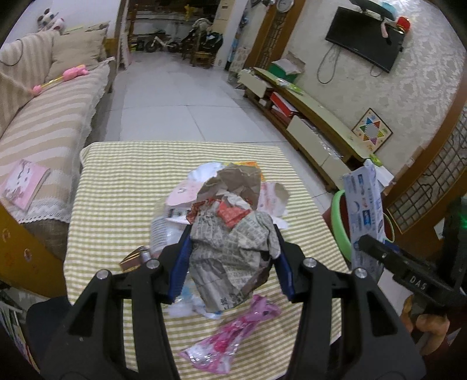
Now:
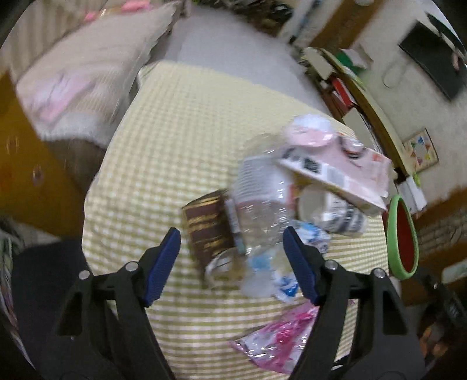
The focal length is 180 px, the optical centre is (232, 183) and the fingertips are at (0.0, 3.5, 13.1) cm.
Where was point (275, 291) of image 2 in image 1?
[202, 312]
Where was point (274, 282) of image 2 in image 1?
[197, 305]
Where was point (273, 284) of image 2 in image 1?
[197, 307]
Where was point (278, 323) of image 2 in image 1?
[216, 337]
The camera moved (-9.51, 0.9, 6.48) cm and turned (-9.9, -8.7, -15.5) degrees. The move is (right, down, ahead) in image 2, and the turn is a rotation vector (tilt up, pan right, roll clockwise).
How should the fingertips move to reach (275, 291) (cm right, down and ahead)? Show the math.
In image 1: (202, 312)
Lens distortion: too large to triangulate
Estimated depth ≈ 14.9 cm
Right of the camera ≈ 4.2 cm
Down from the camera ≈ 10.5 cm
From the fingertips = (right, down, depth) - fingertips = (4.2, 10.5, 14.9) - (0.0, 3.5, 13.1) = (4.2, 7.0, 1.8) cm
Between the fingers? no
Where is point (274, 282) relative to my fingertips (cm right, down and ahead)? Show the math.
In image 1: (197, 305)
Lens distortion: too large to triangulate
Estimated depth ≈ 14.7 cm
Right of the camera ≈ 3.9 cm
Down from the camera ≈ 9.2 cm
From the fingertips = (right, down, depth) - fingertips = (3.9, 9.2, 14.7) - (0.0, 3.5, 13.1) = (3.9, 5.7, 1.6) cm
Between the fingers? no
